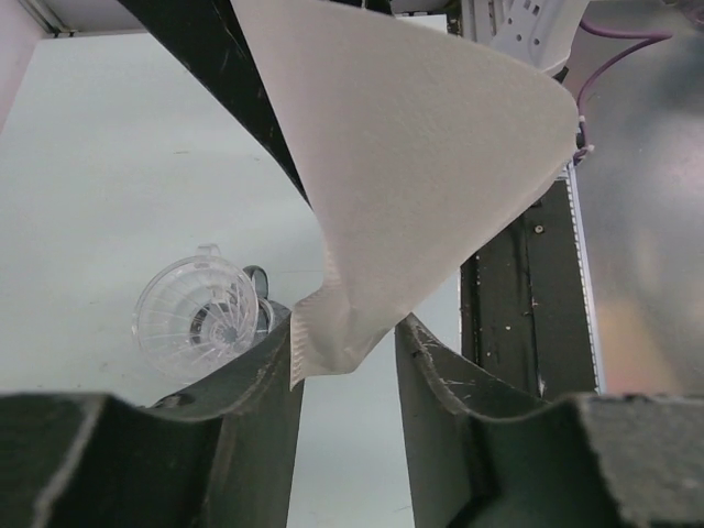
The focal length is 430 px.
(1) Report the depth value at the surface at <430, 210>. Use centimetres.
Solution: 10
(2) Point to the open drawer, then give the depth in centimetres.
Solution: not found
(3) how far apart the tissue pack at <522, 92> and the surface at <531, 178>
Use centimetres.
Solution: no tissue pack in view
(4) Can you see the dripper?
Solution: yes
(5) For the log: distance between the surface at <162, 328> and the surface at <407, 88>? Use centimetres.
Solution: 35
